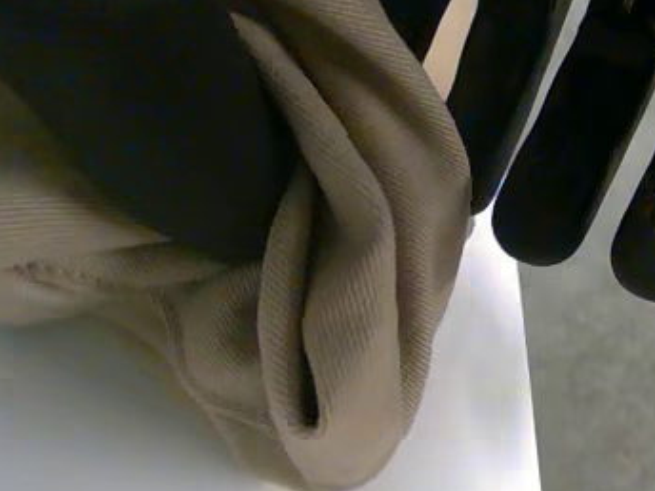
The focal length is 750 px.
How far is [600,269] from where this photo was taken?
0.643 meters

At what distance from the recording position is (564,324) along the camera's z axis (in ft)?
2.250

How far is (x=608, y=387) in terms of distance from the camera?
71.8 cm

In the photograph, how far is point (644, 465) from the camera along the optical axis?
0.773 meters

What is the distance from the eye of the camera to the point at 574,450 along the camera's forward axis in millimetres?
783

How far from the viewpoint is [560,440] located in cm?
77.7

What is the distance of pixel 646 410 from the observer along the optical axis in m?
0.724
